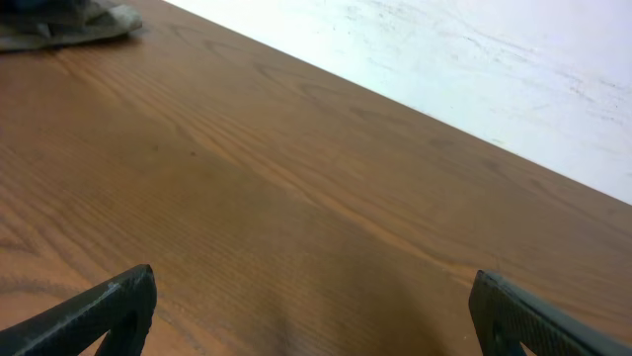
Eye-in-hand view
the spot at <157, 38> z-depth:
22 inches
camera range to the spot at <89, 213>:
11 inches
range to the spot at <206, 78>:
19 inches
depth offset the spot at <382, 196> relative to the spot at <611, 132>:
-4 inches
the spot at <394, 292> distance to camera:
11 inches
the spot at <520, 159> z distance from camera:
22 inches
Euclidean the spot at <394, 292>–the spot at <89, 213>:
11 inches
